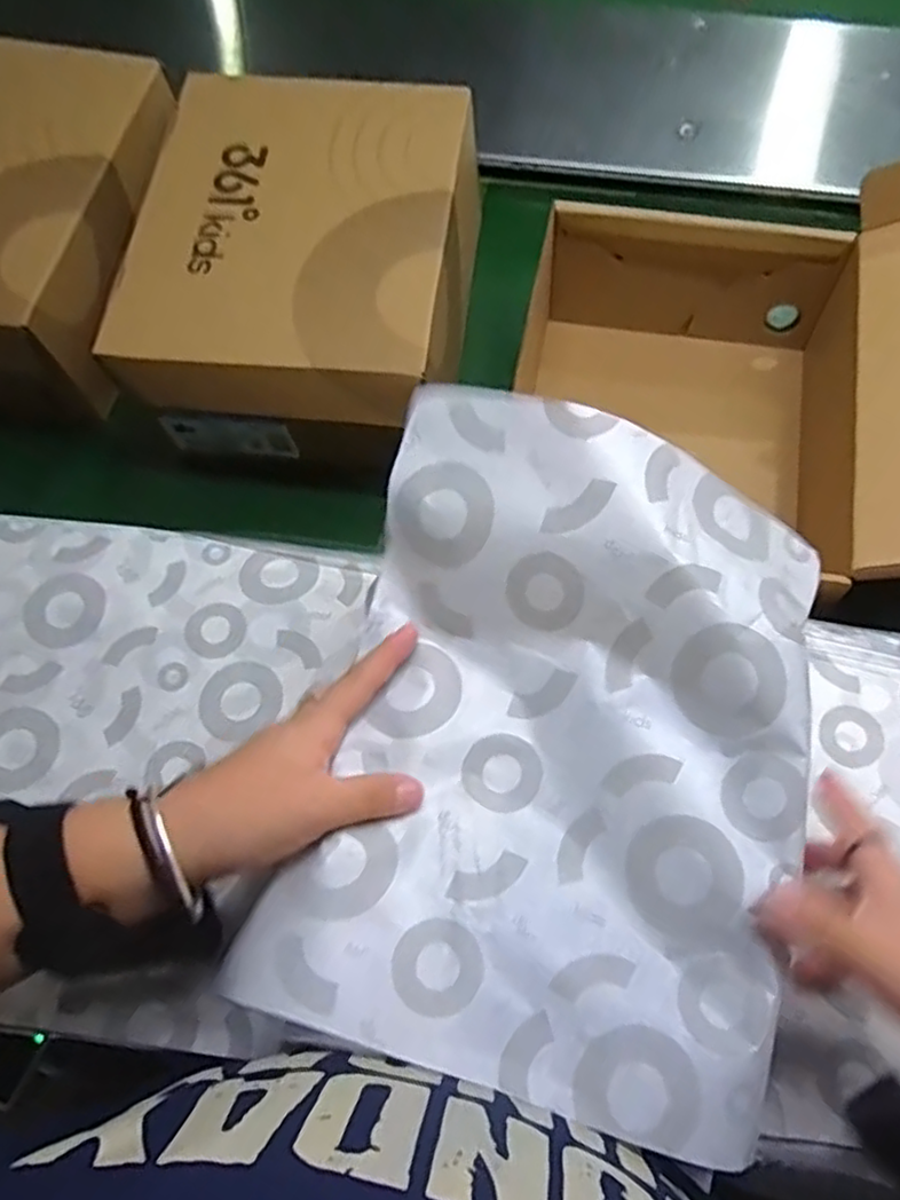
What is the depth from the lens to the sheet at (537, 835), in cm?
31.2
